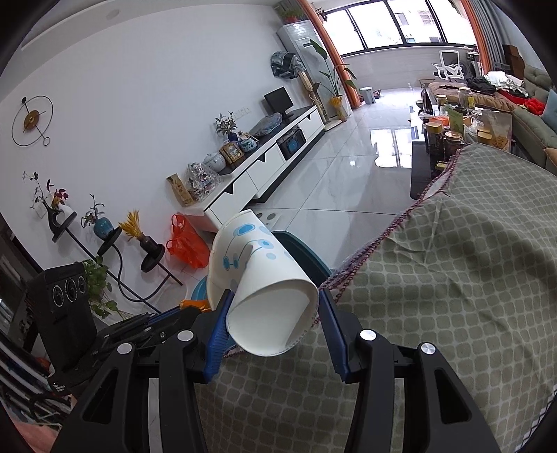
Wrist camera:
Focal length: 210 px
> Would a negative result for the width of the orange plastic bag seen at <186, 246> minus the width of the white paper cup indicate a calculation mistake?
yes
> Should the operator aim the camera further right or left to push the orange plastic bag seen at <186, 246> out of the frame sooner?
right
> If the orange plastic bag seen at <186, 246> rested centered on top of the white paper cup, would it hide the white paper cup from a camera looking straight down?
yes
> Of two statements, 'the patterned green-grey cloth seen at <420, 279> is left of the centre' and 'the patterned green-grey cloth seen at <420, 279> is right of the centre', which is true, the second or the first?
the second
